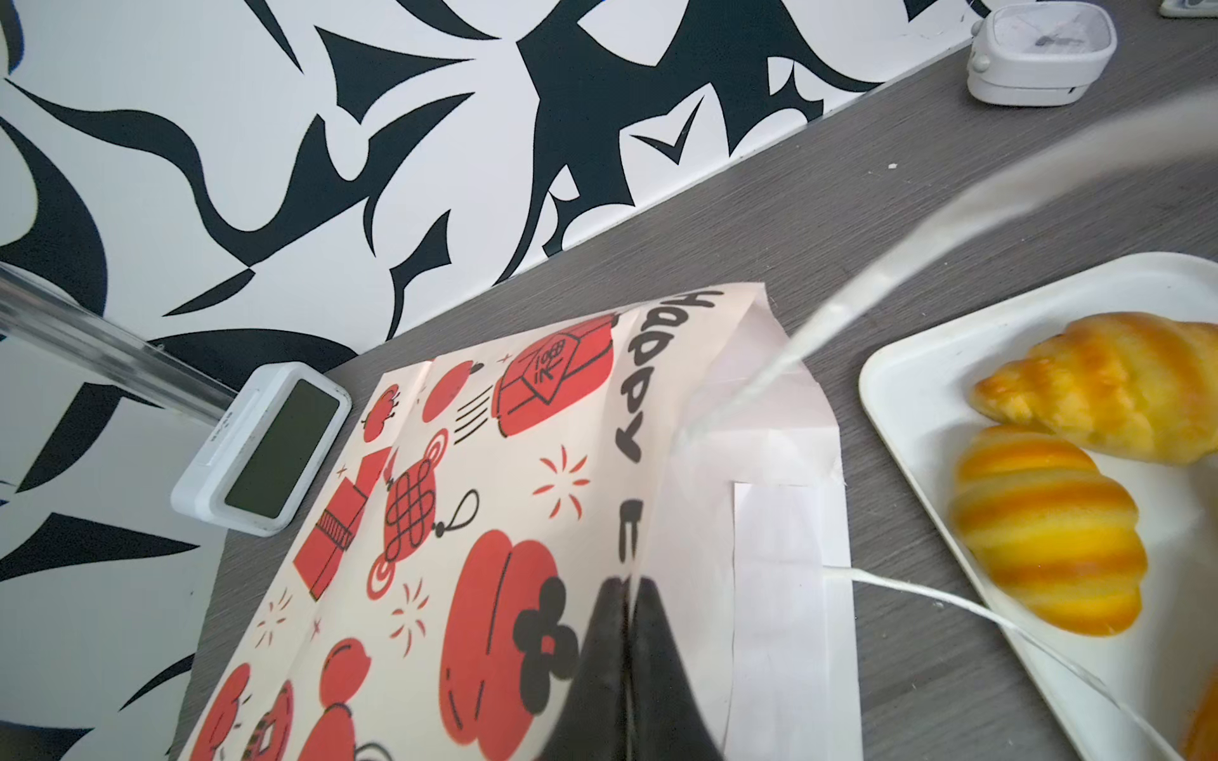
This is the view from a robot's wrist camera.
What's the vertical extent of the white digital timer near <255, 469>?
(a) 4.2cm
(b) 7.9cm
b
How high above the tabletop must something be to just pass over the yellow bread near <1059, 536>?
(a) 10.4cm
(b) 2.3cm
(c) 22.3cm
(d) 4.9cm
d
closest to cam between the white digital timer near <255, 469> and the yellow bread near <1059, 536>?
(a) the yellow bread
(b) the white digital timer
a
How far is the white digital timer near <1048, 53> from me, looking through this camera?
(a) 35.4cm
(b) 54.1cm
a
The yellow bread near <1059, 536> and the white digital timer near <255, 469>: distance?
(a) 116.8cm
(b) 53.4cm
b
